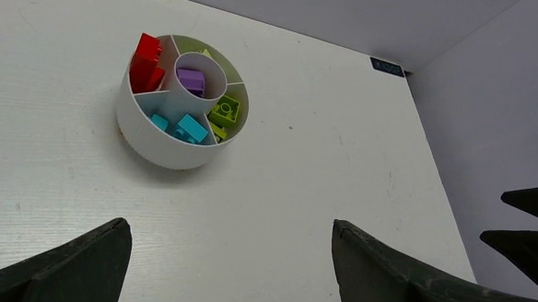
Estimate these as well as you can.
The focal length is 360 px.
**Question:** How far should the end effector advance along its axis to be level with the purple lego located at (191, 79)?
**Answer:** 10.8 inches.

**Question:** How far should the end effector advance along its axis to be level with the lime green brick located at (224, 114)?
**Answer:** 10.5 inches.

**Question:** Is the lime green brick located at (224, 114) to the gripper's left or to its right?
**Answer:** Left.

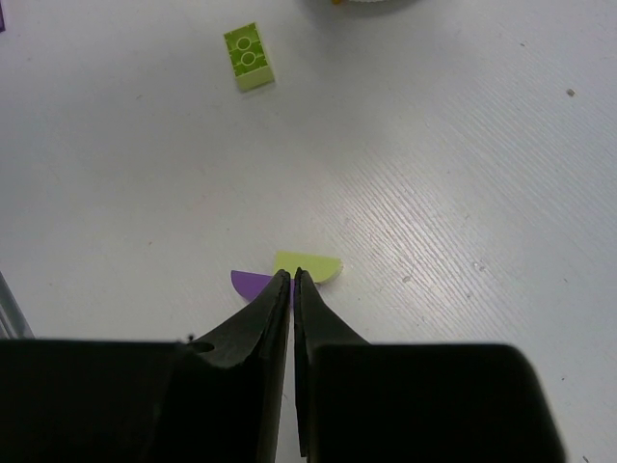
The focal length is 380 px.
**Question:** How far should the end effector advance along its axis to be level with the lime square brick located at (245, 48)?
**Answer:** 10.2 inches.

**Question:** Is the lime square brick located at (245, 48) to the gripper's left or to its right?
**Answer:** Left.

